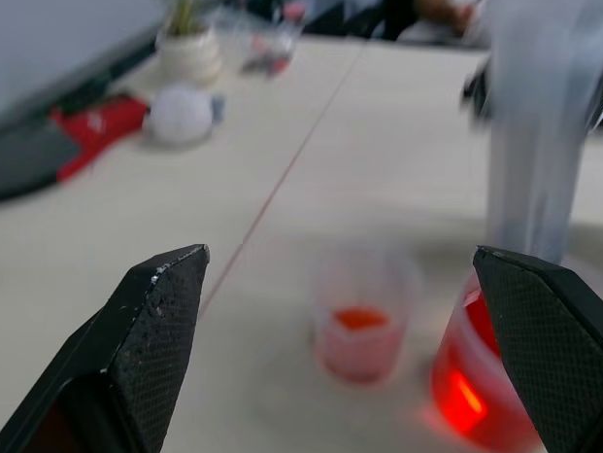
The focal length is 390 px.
How far away does point (575, 367) sit from the point where this was shot in m? Tell me briefly.
The camera's distance to point (575, 367) comes out to 0.063 m.

Camera-to-point (143, 382) range in m? Use a full sentence.
In this image, the depth of point (143, 382) is roughly 0.063 m.

Please estimate how far point (143, 382) lies from point (502, 290). Use m. Tell me briefly.
The straight-line distance between point (143, 382) and point (502, 290) is 0.077 m.

Along the viewing direction, how far away is point (305, 362) in m? Use a full sentence.
From where the picture was taken, point (305, 362) is about 0.290 m away.

Point (18, 199): more than 0.2 m from the lens or not? Write 1 for yes and 0 for no.
1

From this vantage point, how far off is point (502, 290) in m? Tell me briefly.
The distance from the camera to point (502, 290) is 0.086 m.

Is point (534, 124) at a shallower depth than point (469, 406)? Write 1 for yes and 0 for no.
1

